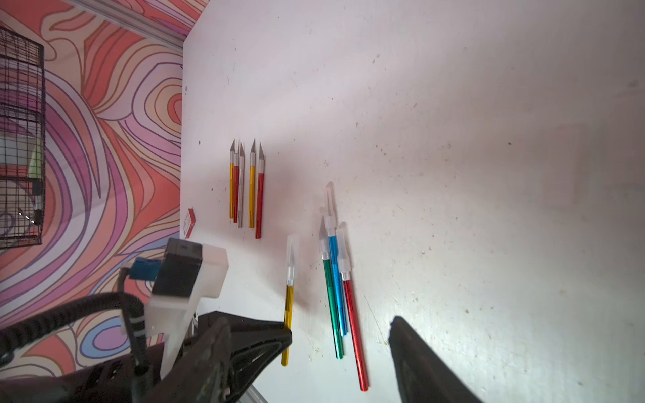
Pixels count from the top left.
How far is the whitish protective cap at (294, 239) from where the fingertips are?
a) 20.0cm
b) 12.8cm
a
